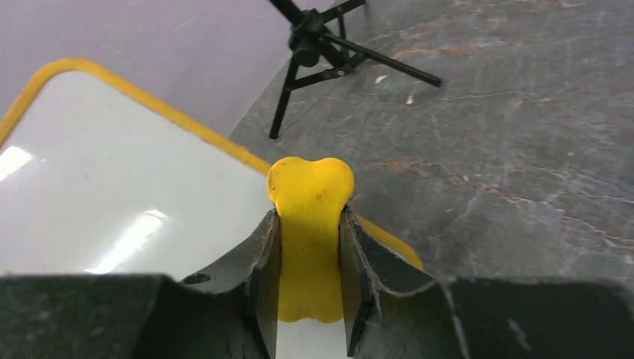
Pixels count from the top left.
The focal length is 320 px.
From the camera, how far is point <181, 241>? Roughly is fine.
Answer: around 6 in
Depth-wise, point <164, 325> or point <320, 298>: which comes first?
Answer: point <164, 325>
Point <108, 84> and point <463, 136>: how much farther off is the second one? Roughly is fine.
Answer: around 2 in
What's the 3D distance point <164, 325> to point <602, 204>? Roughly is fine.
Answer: around 7 in
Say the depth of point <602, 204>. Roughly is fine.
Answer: around 6 in
